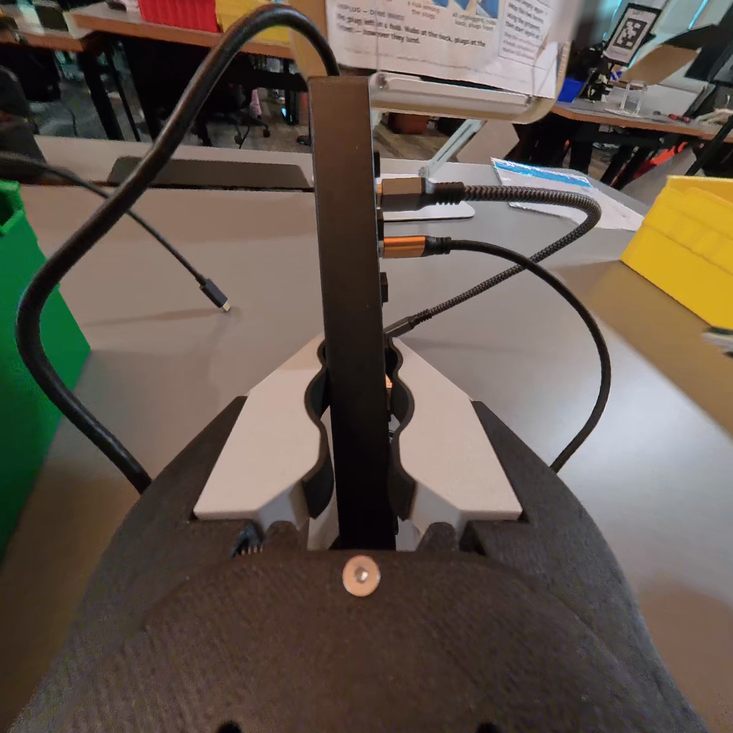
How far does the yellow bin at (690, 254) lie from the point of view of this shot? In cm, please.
Along the camera's viewing axis, the yellow bin at (690, 254) is 35.5 cm out.
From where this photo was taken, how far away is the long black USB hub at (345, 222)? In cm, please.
The estimated depth of the long black USB hub at (345, 222) from the camera is 10.2 cm.
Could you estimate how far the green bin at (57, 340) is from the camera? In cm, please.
The green bin at (57, 340) is at a depth of 17.9 cm.
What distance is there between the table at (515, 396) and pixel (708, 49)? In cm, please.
In the real scene, the table at (515, 396) and pixel (708, 49) are separated by 646.5 cm, point to point.
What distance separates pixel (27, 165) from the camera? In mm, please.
Looking through the camera, pixel (27, 165) is about 348 mm away.
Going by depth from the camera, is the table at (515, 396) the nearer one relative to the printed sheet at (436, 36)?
Yes
